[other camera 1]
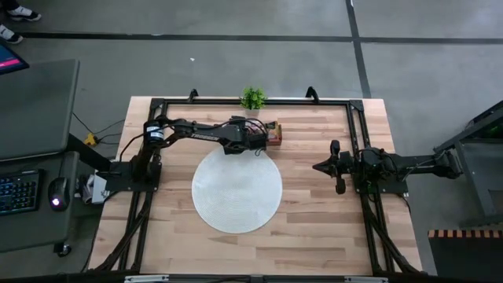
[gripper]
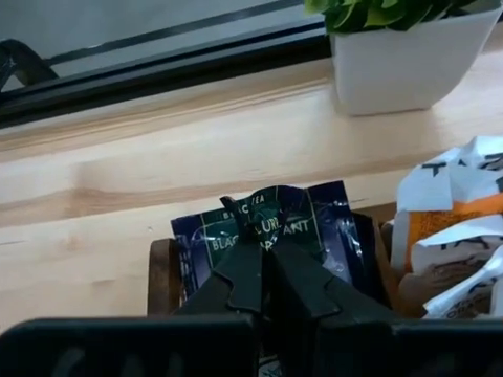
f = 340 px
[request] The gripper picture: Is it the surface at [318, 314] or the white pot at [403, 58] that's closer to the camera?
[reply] the surface at [318, 314]
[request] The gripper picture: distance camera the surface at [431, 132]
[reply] roughly 19.9 cm
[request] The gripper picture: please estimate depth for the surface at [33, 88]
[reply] roughly 25.6 cm
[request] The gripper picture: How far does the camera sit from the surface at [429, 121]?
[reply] roughly 20.3 cm
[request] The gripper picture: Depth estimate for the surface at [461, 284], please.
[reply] roughly 8.7 cm
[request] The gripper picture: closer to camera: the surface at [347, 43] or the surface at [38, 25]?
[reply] the surface at [347, 43]
